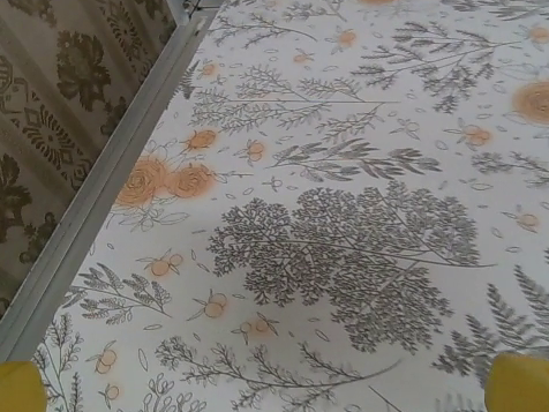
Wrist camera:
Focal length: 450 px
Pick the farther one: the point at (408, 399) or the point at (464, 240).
The point at (464, 240).
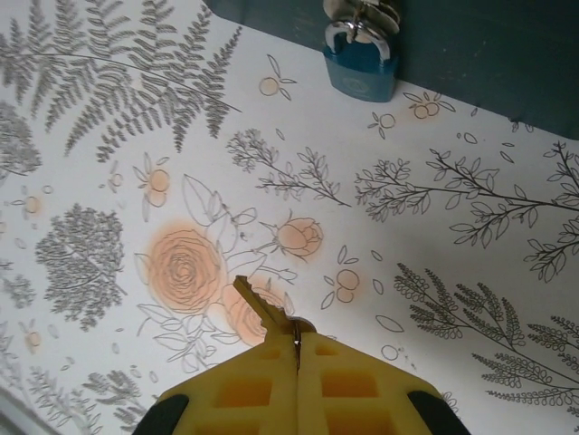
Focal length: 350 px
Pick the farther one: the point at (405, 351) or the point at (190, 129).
The point at (190, 129).
